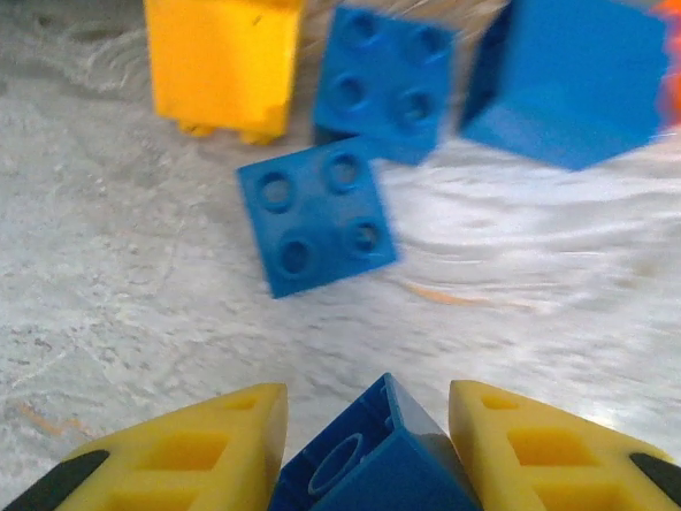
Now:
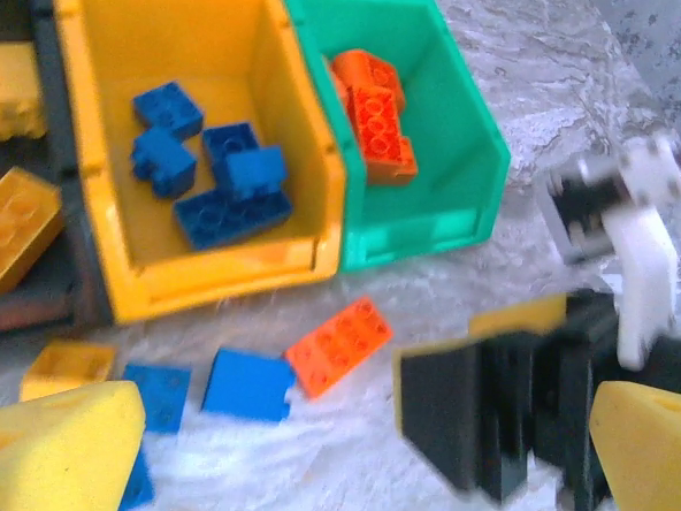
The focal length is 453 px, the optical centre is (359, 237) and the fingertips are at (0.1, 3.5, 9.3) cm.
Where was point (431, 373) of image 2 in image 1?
out of view
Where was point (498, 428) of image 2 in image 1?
out of view
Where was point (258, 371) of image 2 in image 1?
[608, 28]
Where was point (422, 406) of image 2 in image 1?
out of view
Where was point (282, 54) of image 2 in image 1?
out of view
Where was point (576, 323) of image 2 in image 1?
out of view
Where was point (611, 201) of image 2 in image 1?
out of view
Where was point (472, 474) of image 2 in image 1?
out of view
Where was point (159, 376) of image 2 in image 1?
[395, 36]
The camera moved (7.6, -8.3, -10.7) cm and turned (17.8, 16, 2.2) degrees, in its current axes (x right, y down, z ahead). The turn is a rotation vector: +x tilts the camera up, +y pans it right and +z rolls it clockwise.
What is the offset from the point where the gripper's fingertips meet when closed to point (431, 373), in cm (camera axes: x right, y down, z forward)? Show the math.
In image 1: out of view, so can't triangulate
Estimated depth ≈ 17.4 cm
Right of the camera = (x - centre x) * depth / focal length = (431 - 359) * 17.4 / 453 = 2.8 cm
Down from the camera = (y - centre y) * depth / focal length = (373 - 237) * 17.4 / 453 = 5.2 cm
Offset = (right, down, depth) - fingertips = (2.8, 5.2, 17.4) - (0.1, 3.5, 9.3) = (2.7, 1.7, 8.1) cm
If I closed now, would that point be between the fingertips? no
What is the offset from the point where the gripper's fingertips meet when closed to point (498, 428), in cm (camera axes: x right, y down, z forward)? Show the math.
In image 1: out of view, so can't triangulate
Estimated depth ≈ 16.0 cm
Right of the camera = (x - centre x) * depth / focal length = (498 - 359) * 16.0 / 453 = 4.9 cm
Down from the camera = (y - centre y) * depth / focal length = (428 - 237) * 16.0 / 453 = 6.7 cm
Offset = (right, down, depth) - fingertips = (4.9, 6.7, 16.0) - (0.1, 3.5, 9.3) = (4.8, 3.2, 6.7) cm
If I closed now, would that point be between the fingertips? no
